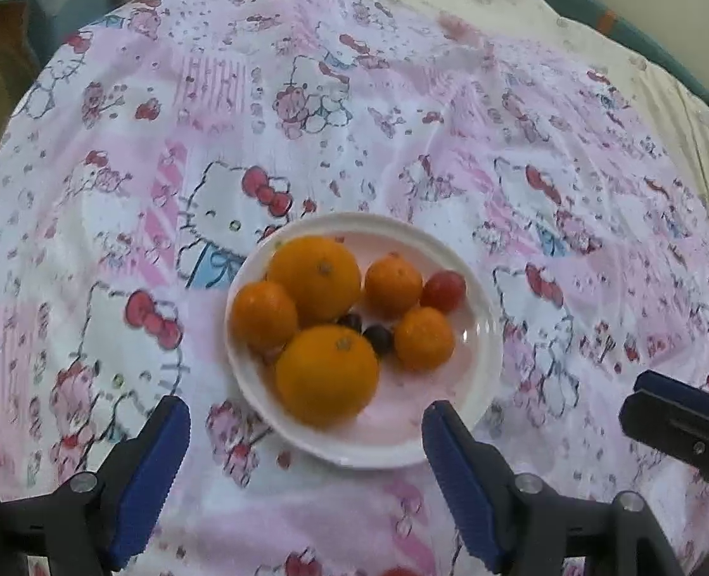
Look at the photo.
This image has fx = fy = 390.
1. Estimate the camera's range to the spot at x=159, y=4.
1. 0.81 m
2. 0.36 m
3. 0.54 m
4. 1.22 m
2.
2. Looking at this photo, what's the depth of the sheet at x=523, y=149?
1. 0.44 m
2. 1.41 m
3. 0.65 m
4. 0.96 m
1.
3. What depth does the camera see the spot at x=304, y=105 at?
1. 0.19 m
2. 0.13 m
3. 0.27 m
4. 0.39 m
4.
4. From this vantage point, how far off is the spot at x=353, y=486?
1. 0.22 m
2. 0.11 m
1.
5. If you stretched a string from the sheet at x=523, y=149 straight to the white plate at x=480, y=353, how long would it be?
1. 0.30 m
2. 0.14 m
1.
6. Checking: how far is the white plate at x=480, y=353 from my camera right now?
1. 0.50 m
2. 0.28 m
2.
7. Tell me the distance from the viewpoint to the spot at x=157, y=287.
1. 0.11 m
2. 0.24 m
2.
